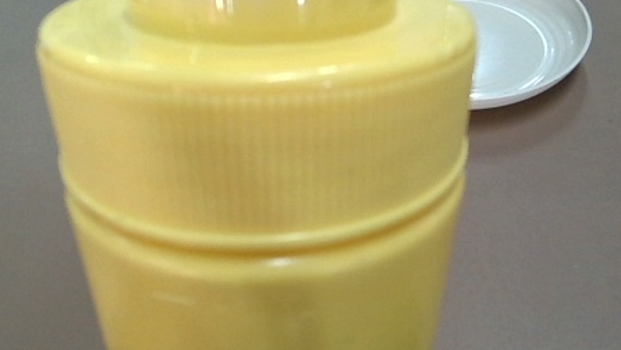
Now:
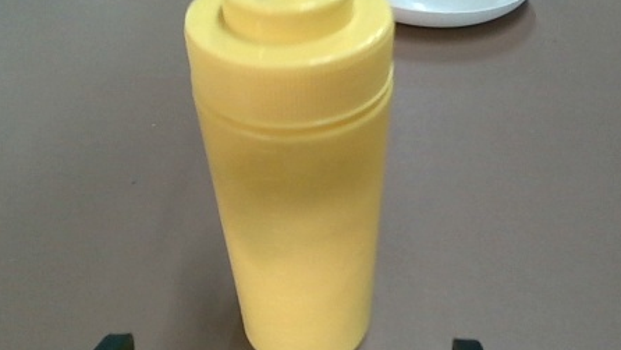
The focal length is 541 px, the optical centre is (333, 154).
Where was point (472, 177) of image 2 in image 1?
[497, 343]
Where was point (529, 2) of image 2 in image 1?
[581, 65]
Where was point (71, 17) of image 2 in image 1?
hidden
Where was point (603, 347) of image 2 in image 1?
out of view
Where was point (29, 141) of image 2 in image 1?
[9, 284]
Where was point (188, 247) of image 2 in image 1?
out of view
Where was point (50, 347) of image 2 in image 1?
out of view
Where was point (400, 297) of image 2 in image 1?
out of view
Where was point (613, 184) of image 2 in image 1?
out of view
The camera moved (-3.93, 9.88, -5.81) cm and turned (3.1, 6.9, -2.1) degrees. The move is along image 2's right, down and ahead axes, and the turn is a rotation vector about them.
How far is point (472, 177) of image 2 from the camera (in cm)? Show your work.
Match in image 1: (497, 343)
Lens distortion: small
With the camera's turn undone = (497, 343) rotated by (-3.1, -6.9, 2.1) degrees = (423, 375)
Shift in y = 375 - 177 = 198 px
Pixels from centre = 375 - 154 = 221 px
Depth = (focal length * move down - pixels from centre * move ahead) / shift = (541 * 9.88 - 221 * (-5.81)) / 198 = (5345.08 - (-1284.01)) / 198 = 6629.09 / 198 = 33.5 cm
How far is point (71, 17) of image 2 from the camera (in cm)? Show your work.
Match in image 1: hidden, so can't triangulate
Depth by eye ≈ 48.0 cm
